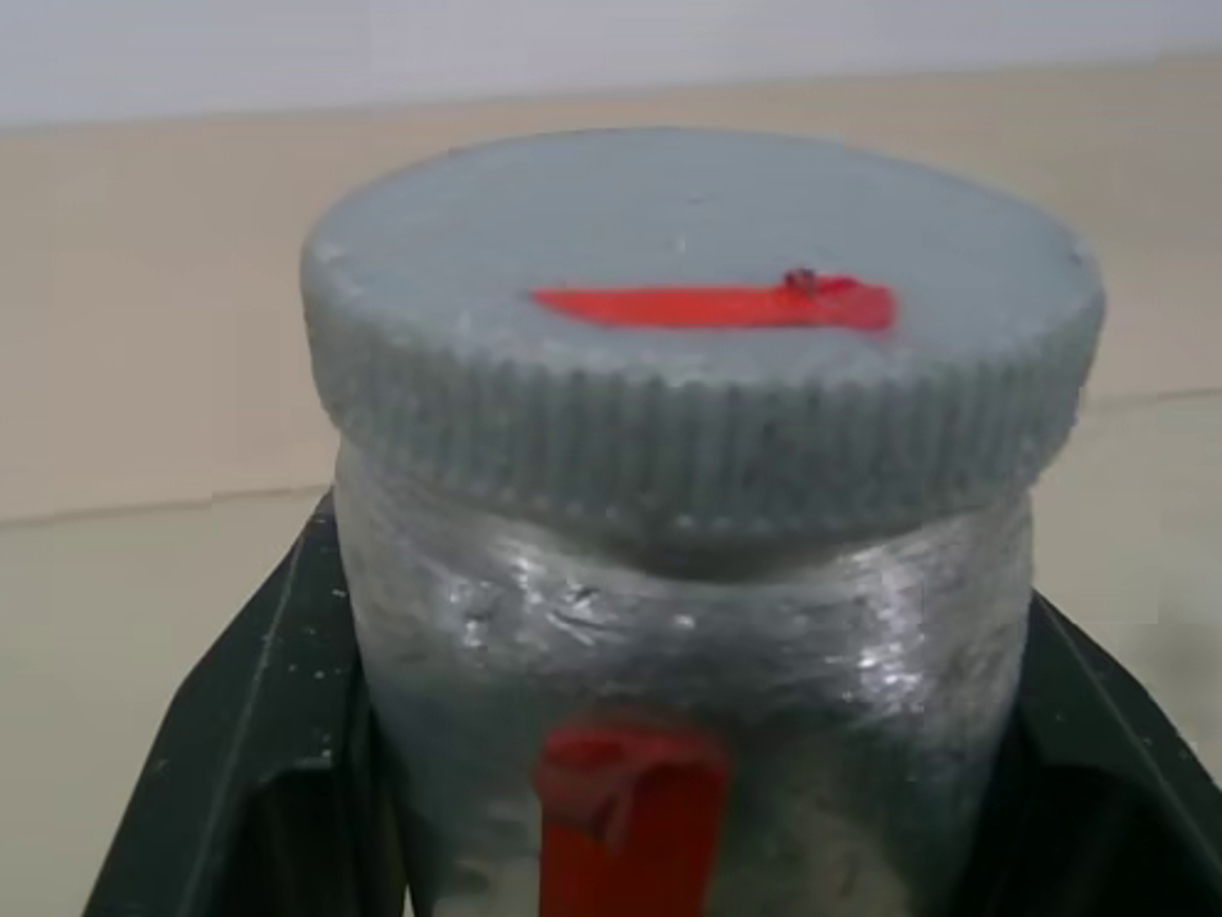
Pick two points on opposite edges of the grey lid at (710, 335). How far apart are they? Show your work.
True size ≈ 4.6 cm
Opposite edges: (309, 335), (1097, 335)
Apparent size = 1097 - 309 = 788 px
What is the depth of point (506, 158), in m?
0.073
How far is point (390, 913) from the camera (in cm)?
6.8
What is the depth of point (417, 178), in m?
0.070
